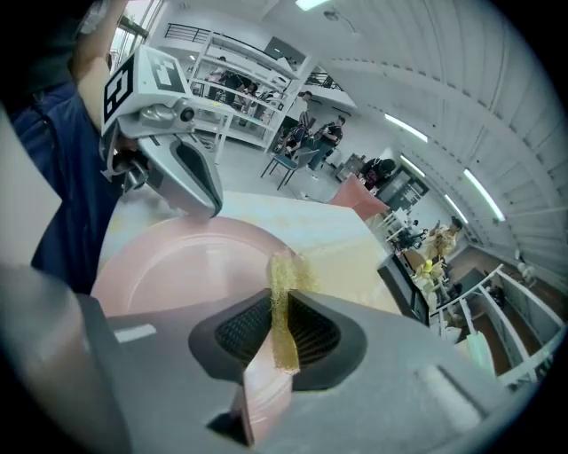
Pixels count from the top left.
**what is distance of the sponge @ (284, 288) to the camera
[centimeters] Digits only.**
10.7

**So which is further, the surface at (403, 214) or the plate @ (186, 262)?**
surface at (403, 214)

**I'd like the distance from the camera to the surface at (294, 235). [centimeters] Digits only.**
27.8

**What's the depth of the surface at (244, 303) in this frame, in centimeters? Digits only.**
7.7

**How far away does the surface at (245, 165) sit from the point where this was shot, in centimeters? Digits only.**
215.2

